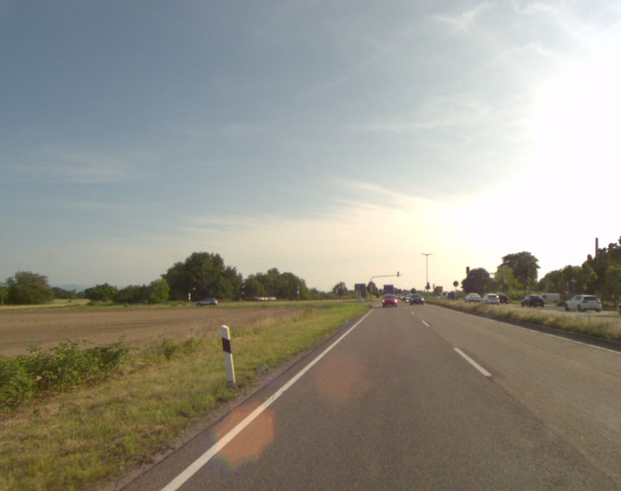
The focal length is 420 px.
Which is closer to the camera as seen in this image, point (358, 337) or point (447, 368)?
point (447, 368)

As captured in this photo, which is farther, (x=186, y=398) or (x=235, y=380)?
(x=235, y=380)

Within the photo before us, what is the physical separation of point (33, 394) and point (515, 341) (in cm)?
1210

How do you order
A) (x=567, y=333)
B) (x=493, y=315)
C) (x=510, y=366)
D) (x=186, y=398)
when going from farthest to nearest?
(x=493, y=315), (x=567, y=333), (x=510, y=366), (x=186, y=398)

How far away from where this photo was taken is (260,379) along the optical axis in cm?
895

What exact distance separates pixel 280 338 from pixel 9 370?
9.20 metres

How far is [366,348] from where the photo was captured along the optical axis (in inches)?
493

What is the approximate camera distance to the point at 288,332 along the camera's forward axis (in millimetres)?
19368

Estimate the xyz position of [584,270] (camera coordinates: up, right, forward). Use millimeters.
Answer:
(-2704, 33220, 46032)

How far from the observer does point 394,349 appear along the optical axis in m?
12.0

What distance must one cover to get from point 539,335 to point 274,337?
10.5m

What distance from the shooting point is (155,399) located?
7.38m

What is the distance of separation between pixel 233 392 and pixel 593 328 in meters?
10.3

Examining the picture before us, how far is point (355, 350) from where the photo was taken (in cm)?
1226

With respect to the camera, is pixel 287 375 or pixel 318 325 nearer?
pixel 287 375

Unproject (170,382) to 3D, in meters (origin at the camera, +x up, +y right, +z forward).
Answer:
(-2.69, -2.64, 8.60)

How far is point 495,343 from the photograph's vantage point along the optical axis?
1214 cm

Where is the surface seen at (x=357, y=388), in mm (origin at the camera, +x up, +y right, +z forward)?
(-2540, 865, 7254)

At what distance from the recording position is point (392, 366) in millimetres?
9035

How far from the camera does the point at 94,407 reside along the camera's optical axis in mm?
7431

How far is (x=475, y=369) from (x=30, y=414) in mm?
8346

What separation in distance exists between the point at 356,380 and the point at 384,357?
9.51ft

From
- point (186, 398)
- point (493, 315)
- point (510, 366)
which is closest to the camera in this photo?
point (186, 398)
